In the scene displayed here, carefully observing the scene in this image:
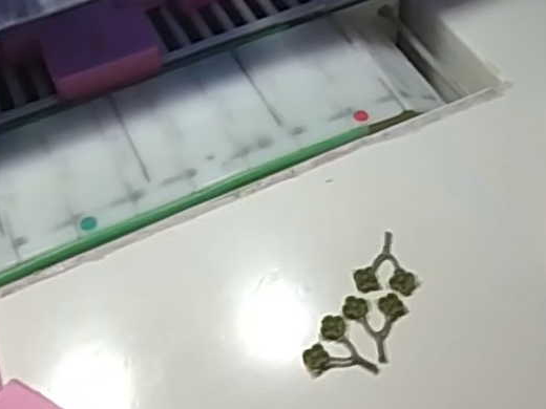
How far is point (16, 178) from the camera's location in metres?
0.48

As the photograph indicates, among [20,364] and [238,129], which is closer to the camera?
[20,364]

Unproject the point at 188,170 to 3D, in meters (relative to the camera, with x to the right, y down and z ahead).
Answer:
(-0.055, -0.022, 0.475)

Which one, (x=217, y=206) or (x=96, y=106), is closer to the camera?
(x=217, y=206)

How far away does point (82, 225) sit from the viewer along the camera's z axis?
1.494 ft

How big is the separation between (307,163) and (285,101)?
50 millimetres

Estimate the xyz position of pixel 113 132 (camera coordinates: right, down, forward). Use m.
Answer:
(-0.108, -0.049, 0.501)

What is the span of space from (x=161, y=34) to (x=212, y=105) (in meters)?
0.10

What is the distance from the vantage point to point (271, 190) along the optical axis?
0.47m

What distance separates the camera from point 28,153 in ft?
1.63

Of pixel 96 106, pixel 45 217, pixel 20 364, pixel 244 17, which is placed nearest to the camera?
pixel 20 364

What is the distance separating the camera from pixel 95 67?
52.8cm

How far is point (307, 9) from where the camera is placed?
574mm

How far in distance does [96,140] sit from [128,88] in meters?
0.05

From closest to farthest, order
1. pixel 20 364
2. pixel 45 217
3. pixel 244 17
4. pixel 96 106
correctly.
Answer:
1. pixel 20 364
2. pixel 45 217
3. pixel 96 106
4. pixel 244 17

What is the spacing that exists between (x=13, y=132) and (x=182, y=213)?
0.14m

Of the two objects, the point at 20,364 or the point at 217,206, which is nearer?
the point at 20,364

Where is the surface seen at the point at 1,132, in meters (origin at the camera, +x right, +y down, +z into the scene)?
(-0.189, -0.050, 0.512)

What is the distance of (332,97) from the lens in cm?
50.9

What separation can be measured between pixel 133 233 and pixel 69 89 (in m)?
0.13

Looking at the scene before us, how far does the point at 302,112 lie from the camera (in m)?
0.50

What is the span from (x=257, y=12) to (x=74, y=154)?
190 millimetres

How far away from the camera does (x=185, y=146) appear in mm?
487
